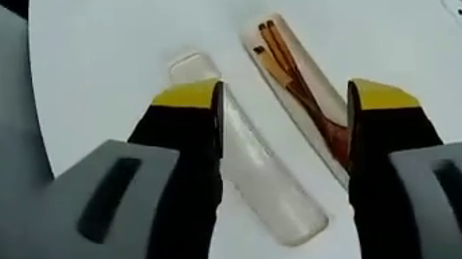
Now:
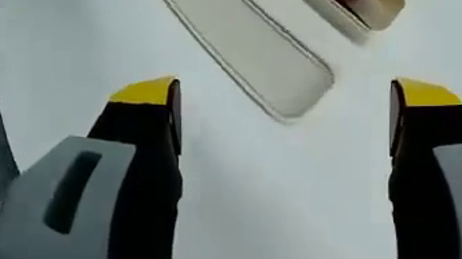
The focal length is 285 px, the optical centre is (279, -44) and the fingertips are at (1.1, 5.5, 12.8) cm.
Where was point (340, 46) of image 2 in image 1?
[338, 200]
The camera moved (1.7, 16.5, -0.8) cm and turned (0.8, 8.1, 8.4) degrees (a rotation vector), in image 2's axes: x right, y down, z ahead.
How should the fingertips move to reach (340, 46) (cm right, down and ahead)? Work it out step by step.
Same point in image 1: (338, 200)
Lens distortion: too large to triangulate
Depth by eye ≈ 21.2 cm
Right of the camera ≈ 4.8 cm
Down from the camera ≈ 7.0 cm
Offset = (right, down, depth) − fingertips = (4.8, 7.0, 21.2) − (1.1, 5.5, 12.8) = (3.7, 1.5, 8.4) cm
Is that point where the fingertips would close? no
